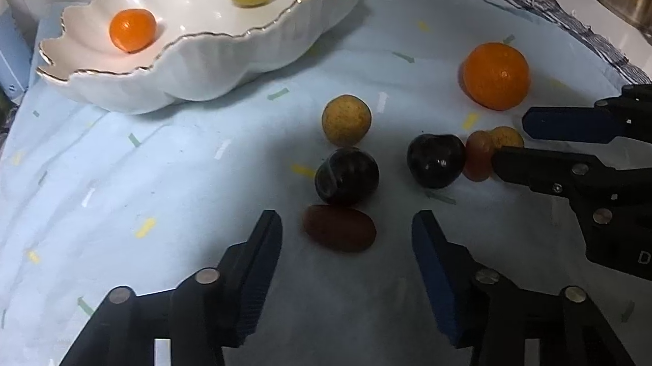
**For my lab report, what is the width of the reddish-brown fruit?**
Just about 20 mm.

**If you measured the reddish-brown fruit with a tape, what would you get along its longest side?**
Best guess, 31 mm.

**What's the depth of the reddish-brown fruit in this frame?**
I'd say 125 mm.

